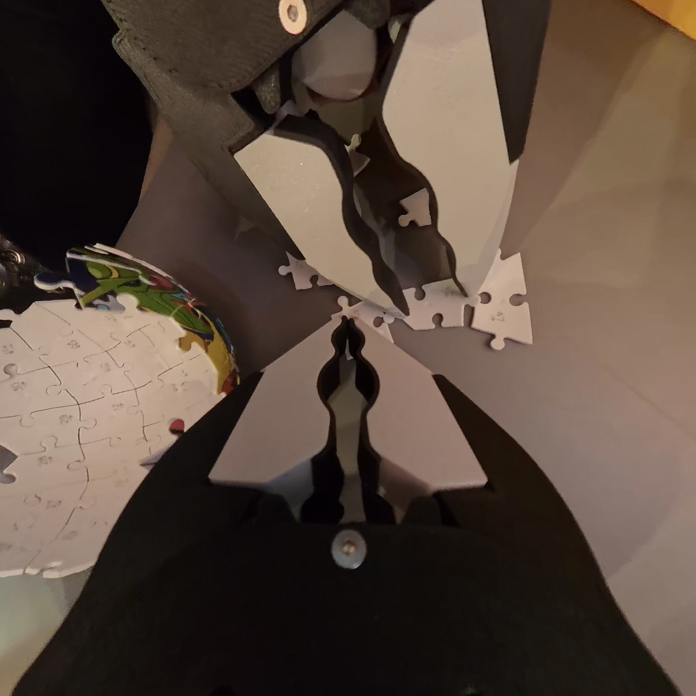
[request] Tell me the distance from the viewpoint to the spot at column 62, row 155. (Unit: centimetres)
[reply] Depth: 18 centimetres.
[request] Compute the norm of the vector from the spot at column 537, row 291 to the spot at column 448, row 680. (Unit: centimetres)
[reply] About 14 centimetres.
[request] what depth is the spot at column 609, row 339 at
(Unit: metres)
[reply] Its depth is about 0.12 metres.
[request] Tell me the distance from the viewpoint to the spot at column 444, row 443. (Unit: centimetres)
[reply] That's 7 centimetres.
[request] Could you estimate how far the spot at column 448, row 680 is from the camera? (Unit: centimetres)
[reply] About 4 centimetres from the camera.
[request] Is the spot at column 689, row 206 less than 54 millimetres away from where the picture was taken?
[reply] no
